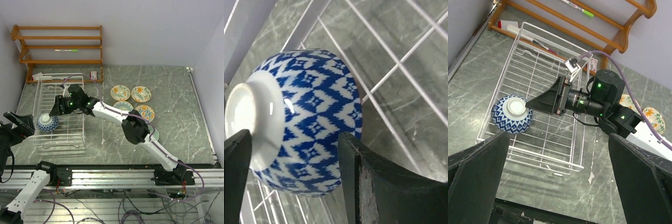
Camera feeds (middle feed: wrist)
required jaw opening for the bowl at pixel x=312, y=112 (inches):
3.9
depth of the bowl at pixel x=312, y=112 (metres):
0.150
